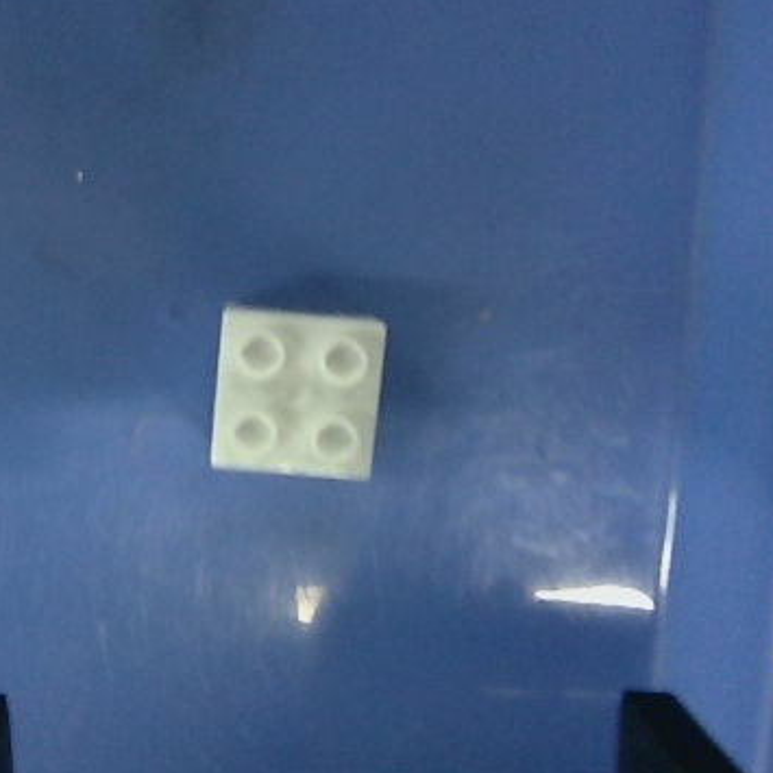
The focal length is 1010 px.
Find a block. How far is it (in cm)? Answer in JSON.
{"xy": [295, 373], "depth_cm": 20.2}
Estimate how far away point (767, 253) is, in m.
0.198
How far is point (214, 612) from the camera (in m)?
0.229
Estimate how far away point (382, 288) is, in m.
0.219
